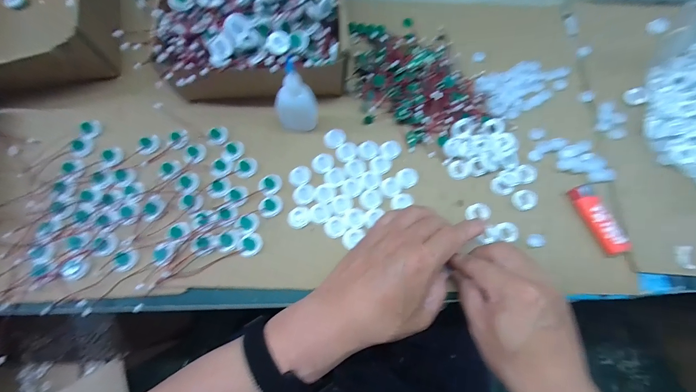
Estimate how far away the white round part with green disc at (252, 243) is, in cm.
32.3
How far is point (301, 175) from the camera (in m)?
0.349
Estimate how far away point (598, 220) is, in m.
0.338
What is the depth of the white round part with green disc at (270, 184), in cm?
34.5
